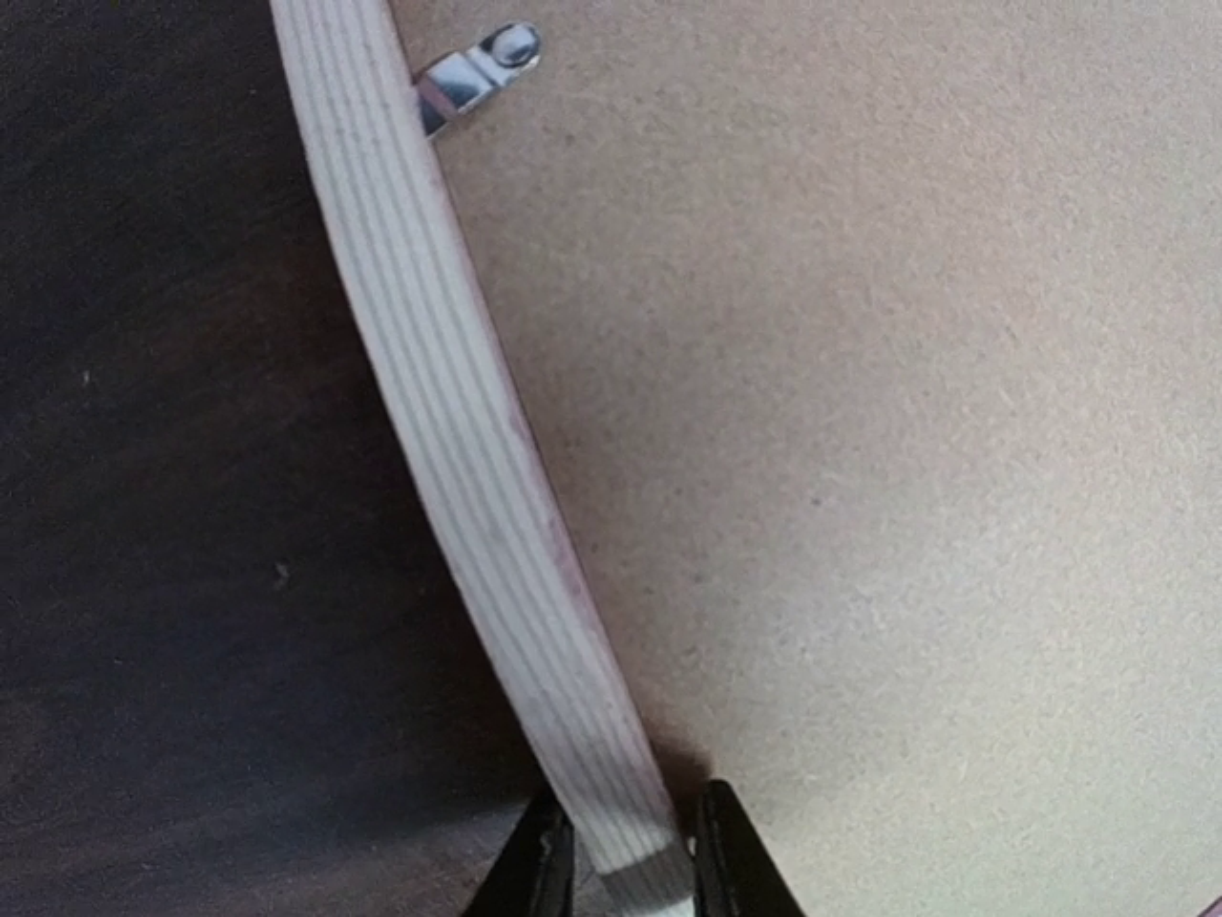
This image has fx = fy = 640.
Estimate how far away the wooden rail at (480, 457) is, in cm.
8.6
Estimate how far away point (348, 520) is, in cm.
9.2
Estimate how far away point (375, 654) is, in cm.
9.7
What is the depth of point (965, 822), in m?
0.12
